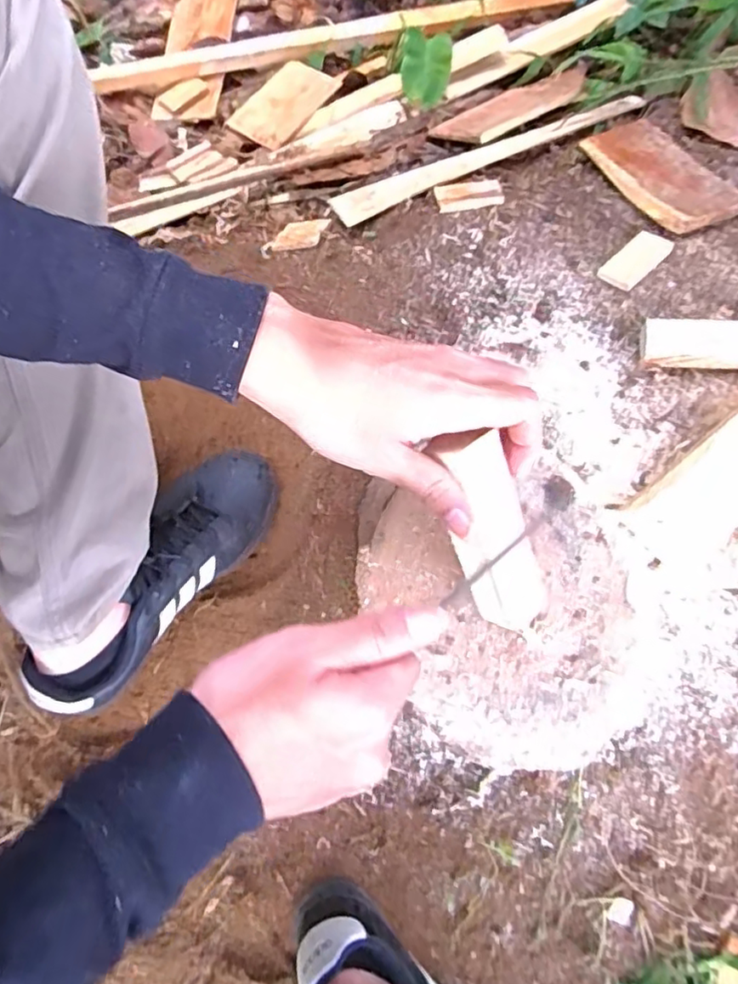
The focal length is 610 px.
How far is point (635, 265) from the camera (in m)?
0.61
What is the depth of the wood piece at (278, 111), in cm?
93.8
